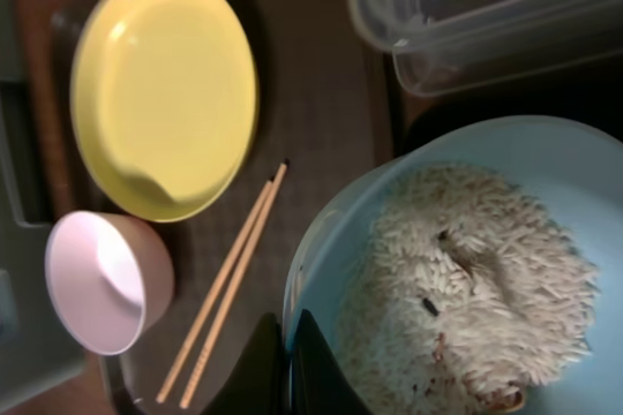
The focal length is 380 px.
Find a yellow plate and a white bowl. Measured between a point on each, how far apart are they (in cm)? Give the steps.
Yellow plate: at (163, 85), depth ≈ 29.9 cm
White bowl: at (106, 259), depth ≈ 35.2 cm
Gap in the image plane ≈ 16.3 cm
Depth gap = 35.2 − 29.9 = 5.3 cm
Distance = √(gap in the image plane² + depth gap²) = √(16.3² + 5.3²) = 17.1 cm
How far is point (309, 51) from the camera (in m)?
0.244
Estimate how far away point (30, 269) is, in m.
0.369
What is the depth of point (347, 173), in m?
0.243
